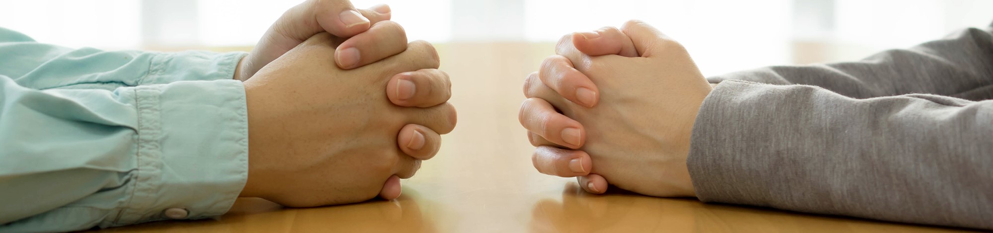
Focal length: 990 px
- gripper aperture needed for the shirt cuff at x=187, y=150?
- 88 mm
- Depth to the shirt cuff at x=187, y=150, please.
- 559 mm
